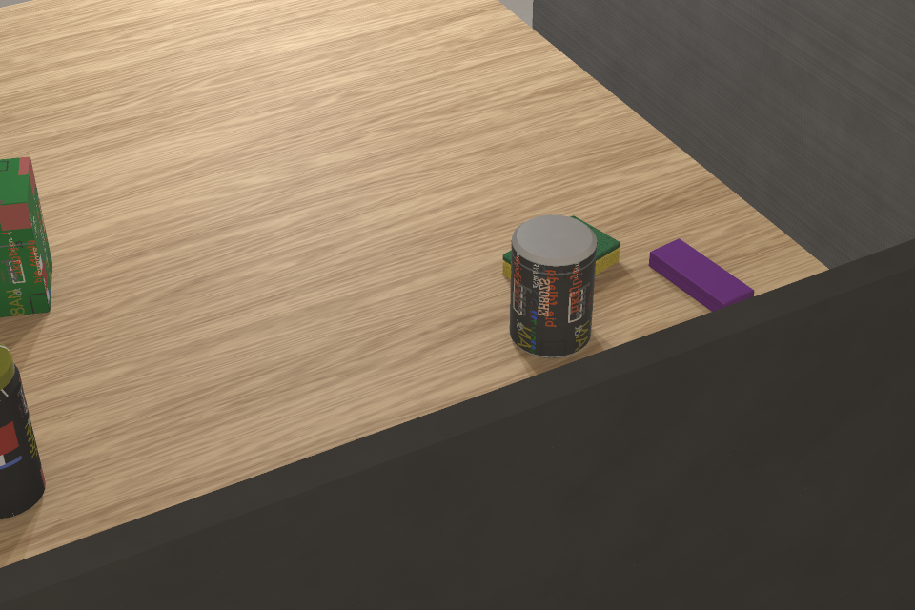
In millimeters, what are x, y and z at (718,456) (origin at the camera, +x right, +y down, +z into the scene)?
(142, 82, 829)

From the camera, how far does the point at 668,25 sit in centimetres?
200.5

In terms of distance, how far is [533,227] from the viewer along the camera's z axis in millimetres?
1328

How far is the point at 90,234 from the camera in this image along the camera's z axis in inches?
59.54

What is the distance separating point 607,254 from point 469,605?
2.300ft

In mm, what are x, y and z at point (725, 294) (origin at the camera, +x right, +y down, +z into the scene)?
(247, -10, 1401)

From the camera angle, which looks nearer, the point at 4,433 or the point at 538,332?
the point at 4,433

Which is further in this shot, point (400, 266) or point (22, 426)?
point (400, 266)

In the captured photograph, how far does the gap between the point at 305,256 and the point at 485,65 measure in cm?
42.2

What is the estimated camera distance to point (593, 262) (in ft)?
4.313

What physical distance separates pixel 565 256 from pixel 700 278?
7.29 inches

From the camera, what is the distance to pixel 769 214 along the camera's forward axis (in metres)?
1.928

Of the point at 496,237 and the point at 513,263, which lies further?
the point at 496,237

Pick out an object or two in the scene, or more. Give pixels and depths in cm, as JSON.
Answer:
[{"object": "block", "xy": [698, 275], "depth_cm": 142.3}]

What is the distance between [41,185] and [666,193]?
650 millimetres

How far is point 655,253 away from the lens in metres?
1.452

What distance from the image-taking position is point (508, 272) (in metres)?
1.446

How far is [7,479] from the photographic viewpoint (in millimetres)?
1175
